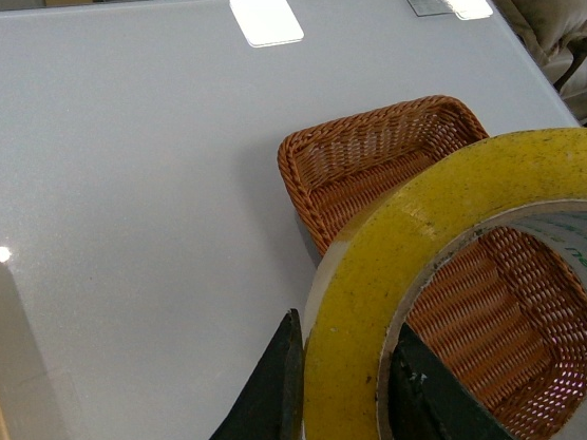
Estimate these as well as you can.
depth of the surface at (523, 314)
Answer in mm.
It's about 432mm away.
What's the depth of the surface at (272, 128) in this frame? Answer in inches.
Somewhere near 18.8in.
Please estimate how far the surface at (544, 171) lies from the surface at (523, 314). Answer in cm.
Roughly 41.0cm.
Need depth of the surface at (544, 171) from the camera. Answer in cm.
Roughly 8.6cm from the viewpoint.
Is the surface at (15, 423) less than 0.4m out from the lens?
yes
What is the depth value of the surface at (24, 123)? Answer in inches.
Estimated at 16.1in.
